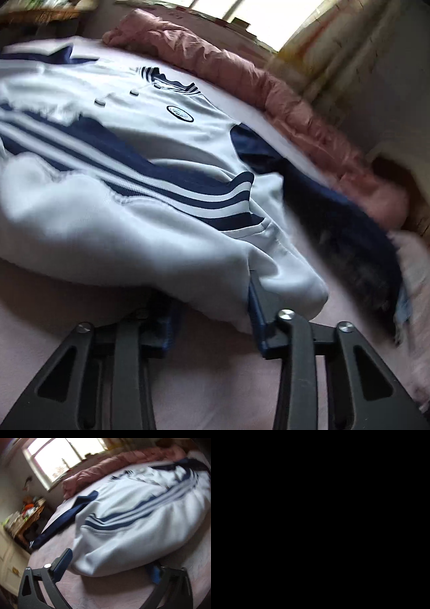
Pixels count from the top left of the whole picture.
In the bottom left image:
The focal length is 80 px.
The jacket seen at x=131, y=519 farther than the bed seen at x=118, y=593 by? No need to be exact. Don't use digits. Six centimetres
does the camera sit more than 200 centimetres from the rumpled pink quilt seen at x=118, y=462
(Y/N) N
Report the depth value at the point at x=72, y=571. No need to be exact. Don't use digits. Eleven centimetres
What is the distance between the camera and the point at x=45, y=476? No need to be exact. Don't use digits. One hundred three centimetres
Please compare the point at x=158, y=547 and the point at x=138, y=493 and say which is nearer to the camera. The point at x=158, y=547
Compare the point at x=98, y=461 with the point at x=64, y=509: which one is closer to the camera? The point at x=64, y=509
